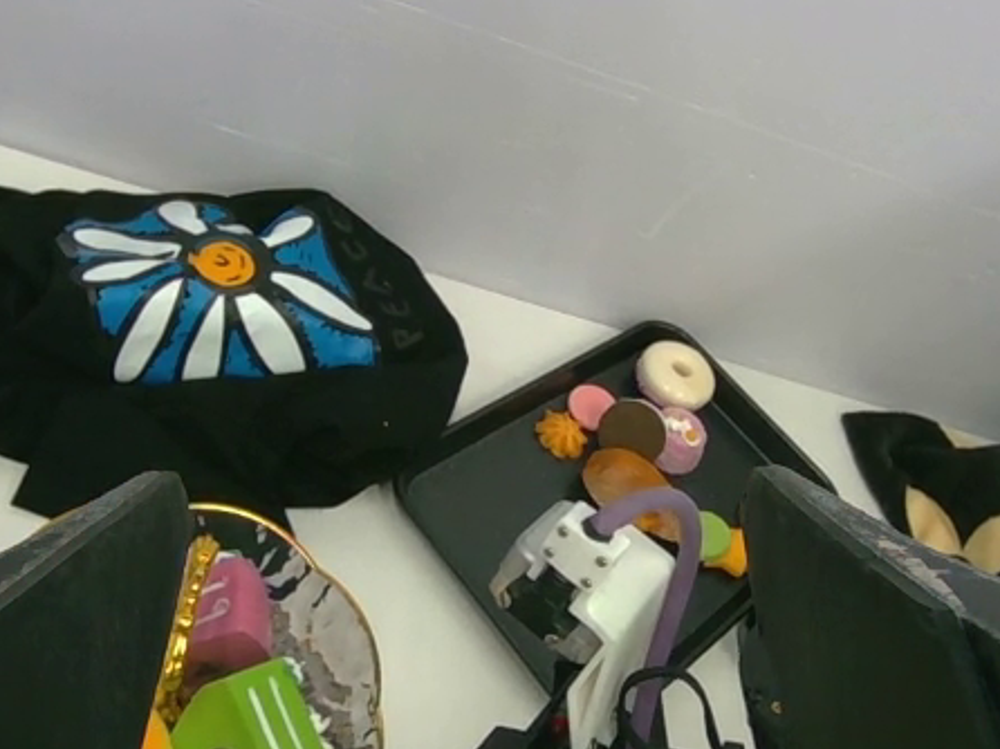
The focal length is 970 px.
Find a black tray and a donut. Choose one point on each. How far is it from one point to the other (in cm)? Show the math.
Black tray: pixel (485, 478), depth ≈ 73.4 cm
Donut: pixel (669, 371), depth ≈ 82.6 cm
Difference across the image ≈ 17.7 cm
Depth difference = 82.6 - 73.4 = 9.2 cm
Distance = √(difference across the image² + depth difference²) = √(17.7² + 9.2²) = 19.9 cm
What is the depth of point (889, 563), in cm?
10.2
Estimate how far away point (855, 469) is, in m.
0.871
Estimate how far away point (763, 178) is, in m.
0.746
